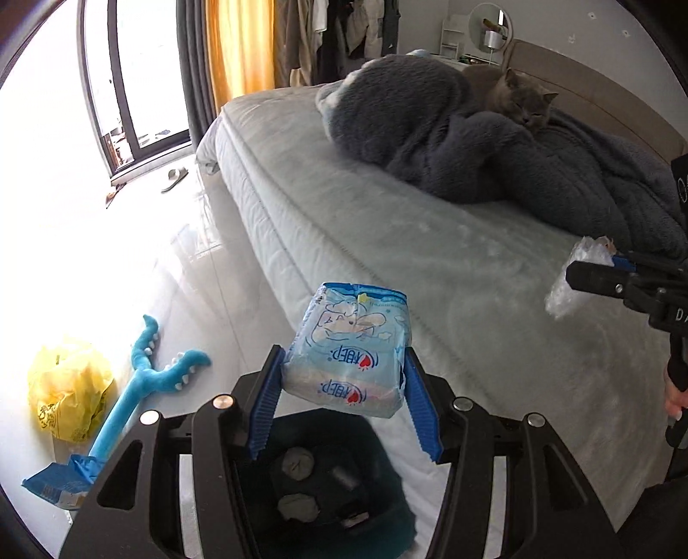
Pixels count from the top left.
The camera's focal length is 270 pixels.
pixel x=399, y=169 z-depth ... 29.9 cm
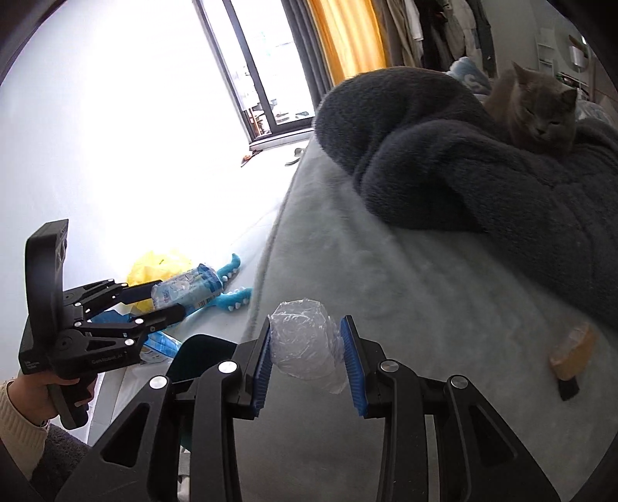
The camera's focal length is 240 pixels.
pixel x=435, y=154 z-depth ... 17.0 cm
